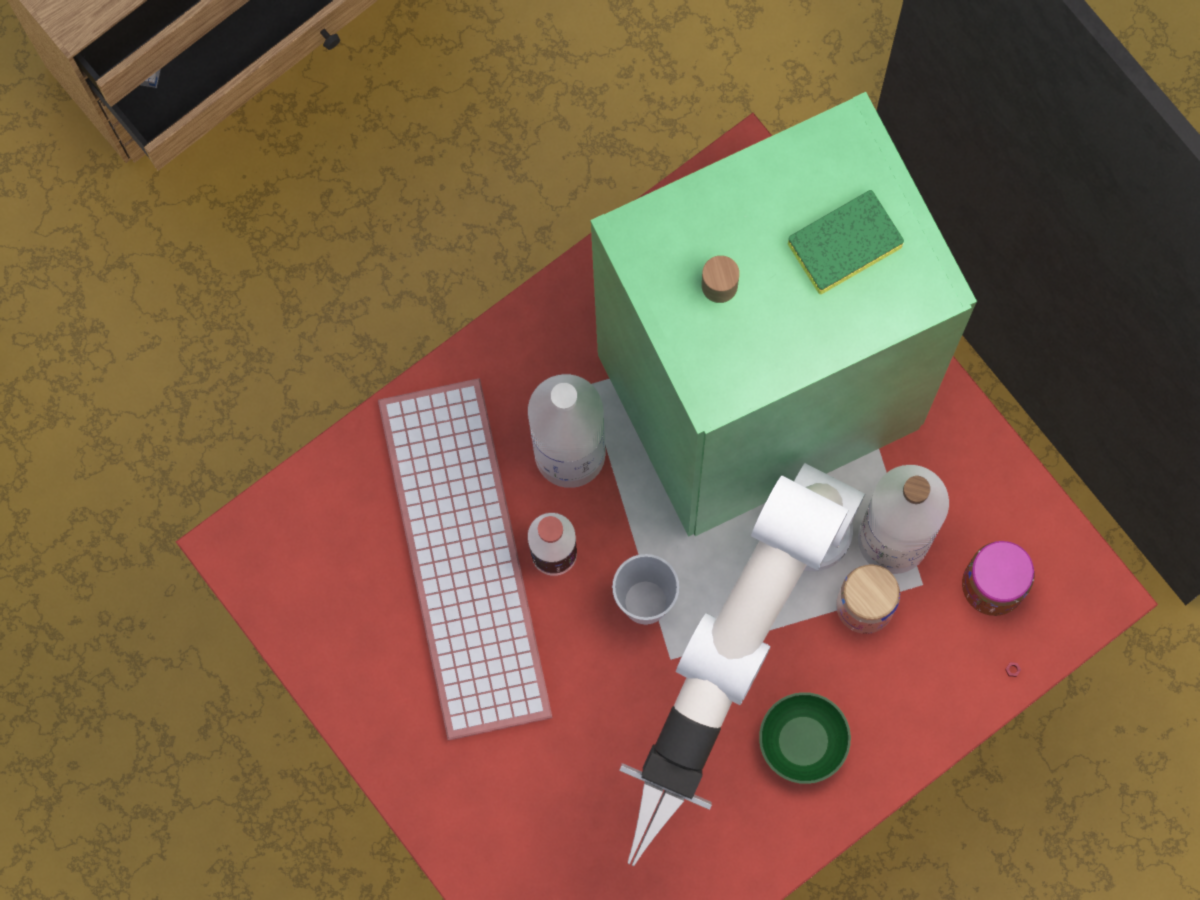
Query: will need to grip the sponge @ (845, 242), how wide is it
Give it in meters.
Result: About 0.07 metres, judging by the image.
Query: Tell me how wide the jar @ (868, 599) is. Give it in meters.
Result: Around 0.07 metres across.
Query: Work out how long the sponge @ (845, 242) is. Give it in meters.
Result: It's about 0.11 metres long.
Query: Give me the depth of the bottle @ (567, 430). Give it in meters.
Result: It's about 3.38 metres away.
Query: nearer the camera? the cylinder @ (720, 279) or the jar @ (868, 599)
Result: The cylinder is closer.
